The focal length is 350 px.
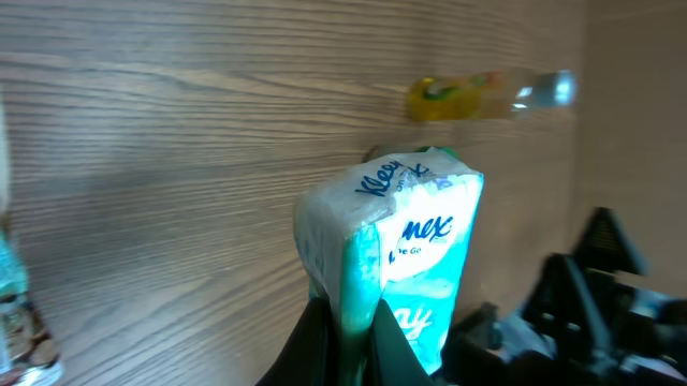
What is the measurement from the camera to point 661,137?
728 mm

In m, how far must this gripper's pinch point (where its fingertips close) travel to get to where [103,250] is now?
0.214

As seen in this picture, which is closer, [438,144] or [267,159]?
[267,159]

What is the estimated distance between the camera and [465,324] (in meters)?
0.571

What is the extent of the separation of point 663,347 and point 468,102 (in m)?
0.278

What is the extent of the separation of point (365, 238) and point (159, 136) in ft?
0.753

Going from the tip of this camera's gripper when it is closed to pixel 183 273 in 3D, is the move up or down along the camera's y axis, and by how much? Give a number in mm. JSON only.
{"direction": "down", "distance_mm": 29}

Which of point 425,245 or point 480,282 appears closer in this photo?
point 425,245

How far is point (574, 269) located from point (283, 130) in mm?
283

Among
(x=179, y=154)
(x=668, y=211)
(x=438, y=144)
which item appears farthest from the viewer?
(x=668, y=211)

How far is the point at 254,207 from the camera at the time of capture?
0.306m

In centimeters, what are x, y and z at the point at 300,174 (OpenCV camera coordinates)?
(-4.2, -1.9, 33.2)

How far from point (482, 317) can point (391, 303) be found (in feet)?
1.928

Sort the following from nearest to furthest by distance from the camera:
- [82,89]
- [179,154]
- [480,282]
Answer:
[82,89]
[179,154]
[480,282]

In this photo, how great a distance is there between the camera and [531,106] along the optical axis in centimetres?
33.4

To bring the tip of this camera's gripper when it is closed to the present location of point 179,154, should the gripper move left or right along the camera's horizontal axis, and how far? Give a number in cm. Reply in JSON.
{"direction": "left", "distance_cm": 12.2}

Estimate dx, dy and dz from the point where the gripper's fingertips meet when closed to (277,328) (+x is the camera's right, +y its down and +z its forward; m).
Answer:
(-0.064, 0.097, 0.243)

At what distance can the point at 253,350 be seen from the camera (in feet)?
1.060

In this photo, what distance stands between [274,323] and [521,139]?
552mm

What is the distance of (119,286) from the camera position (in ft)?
0.800

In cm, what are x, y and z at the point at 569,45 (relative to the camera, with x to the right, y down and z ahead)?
(48.7, -32.1, 74.8)

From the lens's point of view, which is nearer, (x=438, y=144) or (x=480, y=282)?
(x=438, y=144)

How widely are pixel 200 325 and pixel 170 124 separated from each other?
0.533 ft

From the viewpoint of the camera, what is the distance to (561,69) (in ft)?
2.419

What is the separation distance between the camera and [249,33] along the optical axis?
0.926 ft

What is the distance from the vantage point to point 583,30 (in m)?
0.789

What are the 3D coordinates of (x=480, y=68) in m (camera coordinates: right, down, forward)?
(0.204, -0.189, 0.521)
